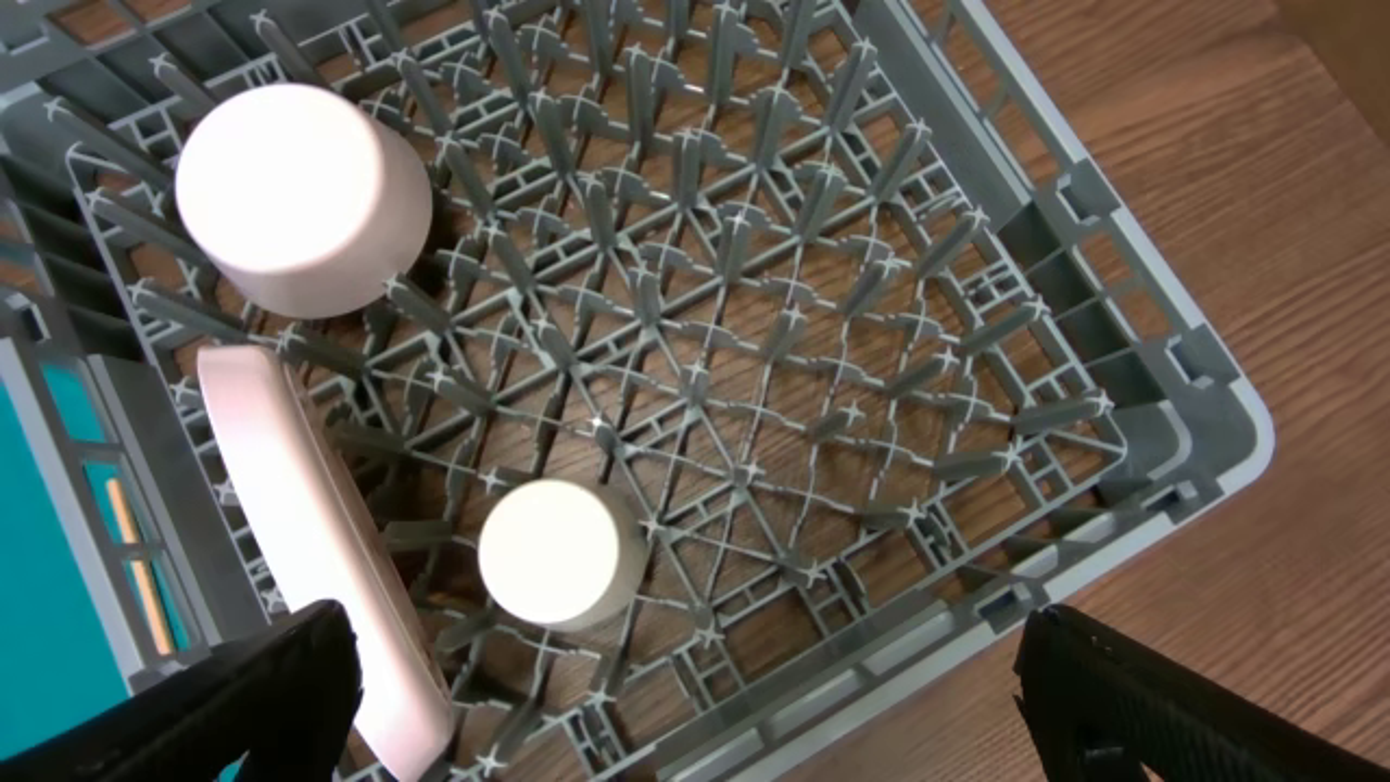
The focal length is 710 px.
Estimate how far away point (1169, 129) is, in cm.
45.2
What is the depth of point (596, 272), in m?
0.41
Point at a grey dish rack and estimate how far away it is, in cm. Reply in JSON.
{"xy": [948, 398], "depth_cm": 39.3}
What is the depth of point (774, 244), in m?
0.42
